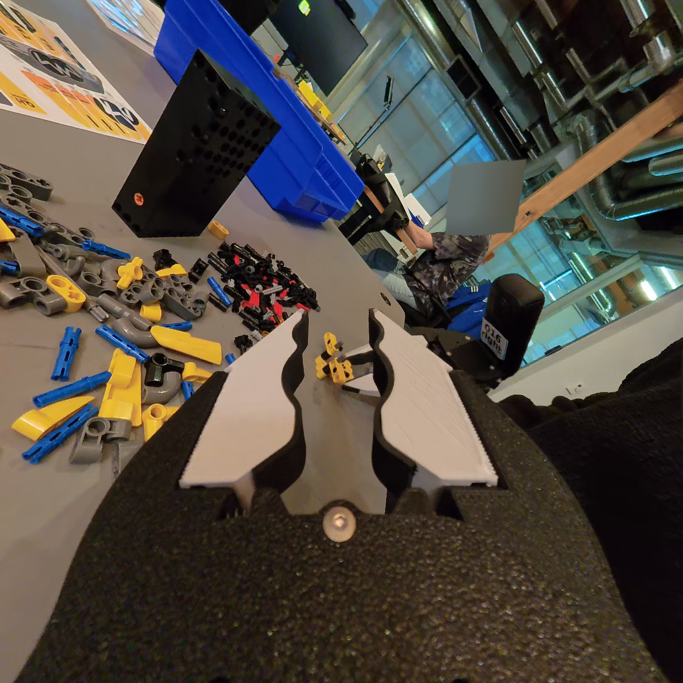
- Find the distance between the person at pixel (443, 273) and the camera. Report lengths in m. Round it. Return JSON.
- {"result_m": 1.89}
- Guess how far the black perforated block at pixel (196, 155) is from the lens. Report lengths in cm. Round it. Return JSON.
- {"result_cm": 16}
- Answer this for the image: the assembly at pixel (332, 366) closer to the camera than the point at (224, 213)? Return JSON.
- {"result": true}
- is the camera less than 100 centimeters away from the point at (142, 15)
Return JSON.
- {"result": true}
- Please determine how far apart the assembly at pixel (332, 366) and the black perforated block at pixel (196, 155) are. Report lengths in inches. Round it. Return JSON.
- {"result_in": 7}
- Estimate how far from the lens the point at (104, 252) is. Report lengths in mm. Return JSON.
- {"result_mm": 149}
